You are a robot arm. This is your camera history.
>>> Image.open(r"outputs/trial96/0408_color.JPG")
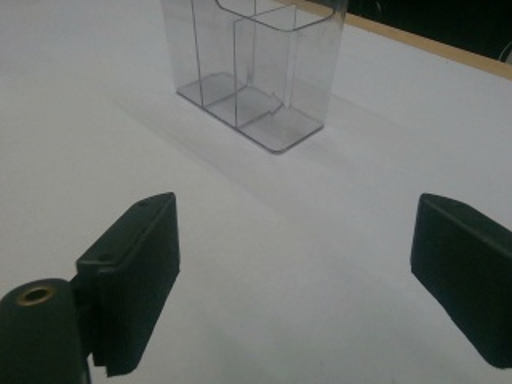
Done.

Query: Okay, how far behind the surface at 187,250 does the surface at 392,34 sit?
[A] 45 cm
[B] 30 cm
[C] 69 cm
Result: B
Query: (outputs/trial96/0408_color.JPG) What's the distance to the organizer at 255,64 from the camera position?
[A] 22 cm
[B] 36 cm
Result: A
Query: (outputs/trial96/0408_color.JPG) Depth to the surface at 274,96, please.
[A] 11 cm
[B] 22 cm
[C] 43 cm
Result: B
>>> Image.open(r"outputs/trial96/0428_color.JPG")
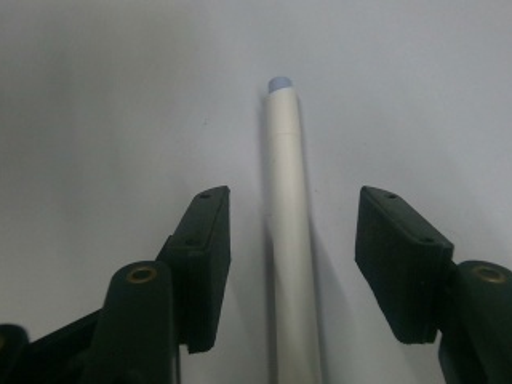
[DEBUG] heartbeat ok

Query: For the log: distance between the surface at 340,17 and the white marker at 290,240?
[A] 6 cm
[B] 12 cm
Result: B
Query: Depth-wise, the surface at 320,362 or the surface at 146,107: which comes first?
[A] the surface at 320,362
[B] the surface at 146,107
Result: A
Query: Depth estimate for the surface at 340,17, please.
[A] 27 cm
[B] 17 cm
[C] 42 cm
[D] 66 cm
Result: B
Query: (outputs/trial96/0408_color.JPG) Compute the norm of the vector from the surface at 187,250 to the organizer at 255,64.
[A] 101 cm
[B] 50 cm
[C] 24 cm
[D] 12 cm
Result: D
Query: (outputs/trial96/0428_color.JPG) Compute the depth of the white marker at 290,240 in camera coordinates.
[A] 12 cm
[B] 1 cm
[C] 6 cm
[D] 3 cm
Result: A
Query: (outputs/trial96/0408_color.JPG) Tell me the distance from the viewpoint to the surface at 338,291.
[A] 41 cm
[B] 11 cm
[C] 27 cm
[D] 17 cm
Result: D
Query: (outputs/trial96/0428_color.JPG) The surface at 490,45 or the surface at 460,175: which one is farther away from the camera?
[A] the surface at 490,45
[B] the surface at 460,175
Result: A
